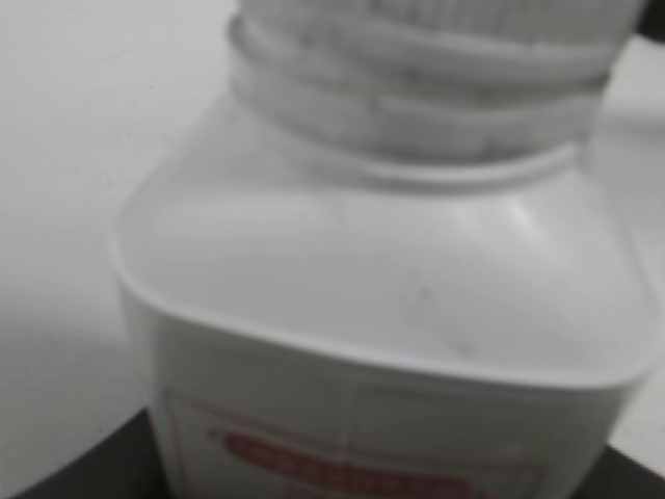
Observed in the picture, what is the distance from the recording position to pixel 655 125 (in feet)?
0.839

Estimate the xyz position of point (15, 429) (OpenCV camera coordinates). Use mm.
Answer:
(-71, 44, 115)

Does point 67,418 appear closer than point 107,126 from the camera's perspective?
Yes

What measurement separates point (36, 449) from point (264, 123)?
0.157 metres

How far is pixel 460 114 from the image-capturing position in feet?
0.818

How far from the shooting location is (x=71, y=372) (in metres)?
0.127

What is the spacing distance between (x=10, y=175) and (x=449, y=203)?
6.34 inches

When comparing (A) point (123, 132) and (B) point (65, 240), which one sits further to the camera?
(A) point (123, 132)

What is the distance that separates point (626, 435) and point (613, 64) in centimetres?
26.1

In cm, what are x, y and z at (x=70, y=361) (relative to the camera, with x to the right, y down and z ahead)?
(-6.6, 3.2, 13.0)

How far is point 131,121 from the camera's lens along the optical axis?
0.735 ft

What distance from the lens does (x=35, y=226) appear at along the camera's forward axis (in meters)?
0.167

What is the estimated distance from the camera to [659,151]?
23.5 cm

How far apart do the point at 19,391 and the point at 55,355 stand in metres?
0.011

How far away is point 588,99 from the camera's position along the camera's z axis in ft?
0.924

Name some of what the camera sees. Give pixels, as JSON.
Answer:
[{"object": "bottle", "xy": [384, 313]}]

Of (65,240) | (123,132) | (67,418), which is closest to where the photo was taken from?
(67,418)

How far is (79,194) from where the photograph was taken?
0.181 m
